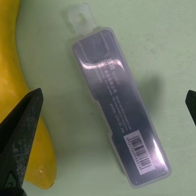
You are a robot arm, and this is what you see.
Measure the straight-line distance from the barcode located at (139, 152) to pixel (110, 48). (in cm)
8.2cm

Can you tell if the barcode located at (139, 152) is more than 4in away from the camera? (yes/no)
yes

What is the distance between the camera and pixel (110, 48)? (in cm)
14.5cm

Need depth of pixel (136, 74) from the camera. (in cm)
15.9cm

